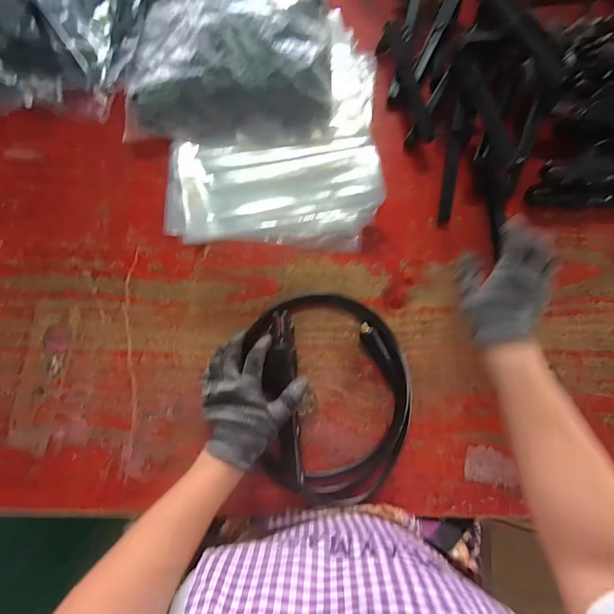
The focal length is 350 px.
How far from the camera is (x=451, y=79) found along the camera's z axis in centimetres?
48.6

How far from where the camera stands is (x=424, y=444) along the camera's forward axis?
438 mm

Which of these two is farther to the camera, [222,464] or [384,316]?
[384,316]

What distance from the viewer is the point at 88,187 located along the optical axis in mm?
490

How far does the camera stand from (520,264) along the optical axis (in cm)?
37.8

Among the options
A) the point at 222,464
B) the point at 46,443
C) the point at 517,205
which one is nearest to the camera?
the point at 222,464

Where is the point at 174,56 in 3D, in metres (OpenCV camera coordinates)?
(-0.174, -0.331, 0.462)

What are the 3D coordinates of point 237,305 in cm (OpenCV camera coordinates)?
(-9.2, -0.2, 46.3)

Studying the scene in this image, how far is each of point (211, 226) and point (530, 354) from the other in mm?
401

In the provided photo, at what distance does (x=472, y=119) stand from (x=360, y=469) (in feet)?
1.579

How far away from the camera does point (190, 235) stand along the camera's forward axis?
0.467 metres

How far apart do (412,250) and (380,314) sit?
9.8 centimetres

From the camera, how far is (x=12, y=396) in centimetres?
44.3

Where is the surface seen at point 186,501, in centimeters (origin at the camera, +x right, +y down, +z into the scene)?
(-11.8, 19.1, 34.4)

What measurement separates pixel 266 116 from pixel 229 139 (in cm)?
6.1

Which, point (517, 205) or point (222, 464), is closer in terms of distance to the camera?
point (222, 464)

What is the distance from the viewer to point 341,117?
488 mm

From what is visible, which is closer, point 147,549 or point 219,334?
point 147,549

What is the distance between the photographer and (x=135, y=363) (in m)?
0.449

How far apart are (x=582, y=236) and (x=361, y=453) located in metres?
0.414

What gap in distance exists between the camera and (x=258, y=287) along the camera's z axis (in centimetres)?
46.7

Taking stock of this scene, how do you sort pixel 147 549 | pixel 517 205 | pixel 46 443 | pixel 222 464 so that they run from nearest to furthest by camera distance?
pixel 147 549 < pixel 222 464 < pixel 46 443 < pixel 517 205

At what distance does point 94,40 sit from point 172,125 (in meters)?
0.161
